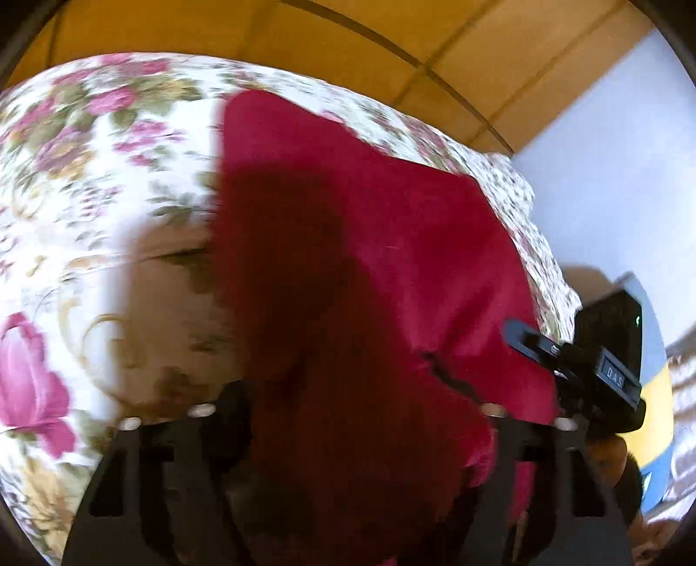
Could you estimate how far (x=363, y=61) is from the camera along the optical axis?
41.4 cm

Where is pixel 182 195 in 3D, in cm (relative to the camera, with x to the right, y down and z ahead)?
(-10.1, -5.8, 13.4)

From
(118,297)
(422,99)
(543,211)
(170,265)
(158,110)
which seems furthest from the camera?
(543,211)

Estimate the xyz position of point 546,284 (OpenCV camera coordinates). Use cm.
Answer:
(47.3, -0.9, 50.5)

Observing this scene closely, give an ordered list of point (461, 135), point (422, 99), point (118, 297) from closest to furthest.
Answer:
point (118, 297)
point (422, 99)
point (461, 135)

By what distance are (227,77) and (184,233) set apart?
0.247m

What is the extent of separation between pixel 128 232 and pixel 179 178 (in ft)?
0.174

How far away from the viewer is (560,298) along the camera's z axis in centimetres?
55.2

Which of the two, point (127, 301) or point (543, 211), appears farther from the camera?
point (543, 211)

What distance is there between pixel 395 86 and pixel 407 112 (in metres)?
0.106

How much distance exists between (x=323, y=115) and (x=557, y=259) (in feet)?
3.635

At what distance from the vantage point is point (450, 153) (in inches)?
22.61

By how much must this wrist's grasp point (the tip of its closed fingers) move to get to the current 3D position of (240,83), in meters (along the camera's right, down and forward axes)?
(-0.125, -0.276, 0.096)

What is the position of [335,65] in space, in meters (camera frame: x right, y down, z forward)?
(-0.023, -0.460, 0.406)

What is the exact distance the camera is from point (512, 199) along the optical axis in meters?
0.805

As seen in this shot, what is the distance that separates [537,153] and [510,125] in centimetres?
23.4

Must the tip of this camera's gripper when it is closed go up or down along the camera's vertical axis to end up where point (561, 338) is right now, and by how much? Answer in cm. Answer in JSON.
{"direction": "down", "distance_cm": 6.9}

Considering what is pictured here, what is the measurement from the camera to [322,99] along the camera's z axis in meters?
0.307

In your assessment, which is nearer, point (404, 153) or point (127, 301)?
point (127, 301)

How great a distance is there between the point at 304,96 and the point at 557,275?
0.875 metres

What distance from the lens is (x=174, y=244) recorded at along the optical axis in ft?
0.395

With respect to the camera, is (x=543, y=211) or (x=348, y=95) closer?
(x=348, y=95)

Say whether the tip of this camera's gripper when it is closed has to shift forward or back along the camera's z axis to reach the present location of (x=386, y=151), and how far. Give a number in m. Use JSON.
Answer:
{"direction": "forward", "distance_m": 0.190}

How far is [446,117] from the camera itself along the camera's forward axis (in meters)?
0.647

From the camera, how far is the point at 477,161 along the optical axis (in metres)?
0.723

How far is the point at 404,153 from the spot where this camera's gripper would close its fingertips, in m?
0.343

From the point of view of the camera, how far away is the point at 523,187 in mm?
806
